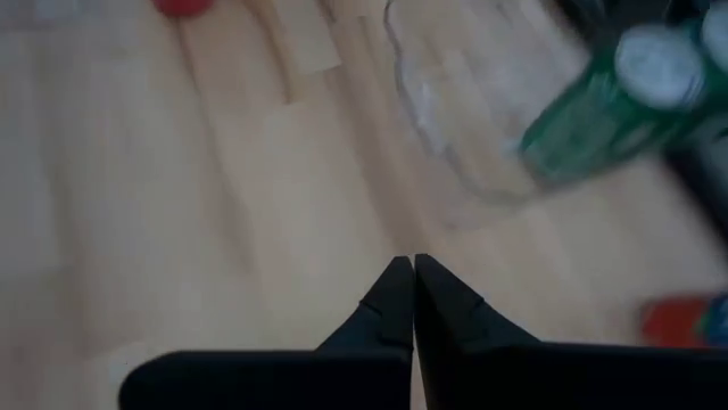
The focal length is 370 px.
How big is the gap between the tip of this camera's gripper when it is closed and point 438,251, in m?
0.207

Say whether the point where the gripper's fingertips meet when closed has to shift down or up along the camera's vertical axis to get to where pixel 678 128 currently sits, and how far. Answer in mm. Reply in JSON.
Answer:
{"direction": "up", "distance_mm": 67}

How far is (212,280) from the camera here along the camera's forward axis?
293 mm

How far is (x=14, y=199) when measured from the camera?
0.306m

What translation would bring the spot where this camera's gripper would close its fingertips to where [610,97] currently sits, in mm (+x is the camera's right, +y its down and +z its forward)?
(144, -88, 124)

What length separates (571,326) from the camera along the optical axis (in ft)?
0.967

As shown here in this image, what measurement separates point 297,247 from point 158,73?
220 millimetres

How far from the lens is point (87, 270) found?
291mm

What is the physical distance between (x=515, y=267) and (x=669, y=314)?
0.367 feet

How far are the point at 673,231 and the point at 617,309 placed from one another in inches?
3.68

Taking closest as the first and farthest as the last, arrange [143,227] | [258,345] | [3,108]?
1. [258,345]
2. [143,227]
3. [3,108]

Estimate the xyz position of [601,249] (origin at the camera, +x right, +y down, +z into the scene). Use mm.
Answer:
(201, 38, 316)

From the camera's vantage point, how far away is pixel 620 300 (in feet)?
0.994

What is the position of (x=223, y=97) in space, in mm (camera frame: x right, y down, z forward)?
(-135, -102, 345)

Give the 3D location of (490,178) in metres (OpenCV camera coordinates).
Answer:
(0.111, -0.025, 0.333)

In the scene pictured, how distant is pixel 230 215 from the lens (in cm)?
31.0

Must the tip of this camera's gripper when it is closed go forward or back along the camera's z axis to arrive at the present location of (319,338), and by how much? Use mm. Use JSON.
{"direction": "forward", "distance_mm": 174}

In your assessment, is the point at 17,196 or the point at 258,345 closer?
the point at 258,345

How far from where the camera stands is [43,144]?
32.2cm

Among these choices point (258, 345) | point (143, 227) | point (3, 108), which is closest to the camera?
point (258, 345)

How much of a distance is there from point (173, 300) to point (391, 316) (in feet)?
0.901

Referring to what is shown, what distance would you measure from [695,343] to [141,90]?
48.9 cm

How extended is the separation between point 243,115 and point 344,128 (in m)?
0.093

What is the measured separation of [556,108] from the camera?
11.18 inches

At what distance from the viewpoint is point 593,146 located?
0.272m

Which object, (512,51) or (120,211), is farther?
(512,51)

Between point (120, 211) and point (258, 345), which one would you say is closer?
point (258, 345)
